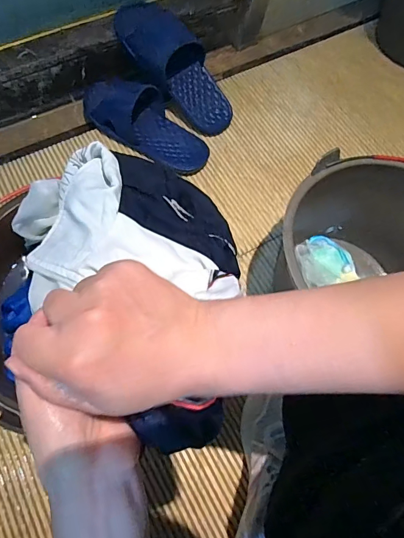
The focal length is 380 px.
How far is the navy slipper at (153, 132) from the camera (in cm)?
69.2
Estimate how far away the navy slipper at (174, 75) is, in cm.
69.5
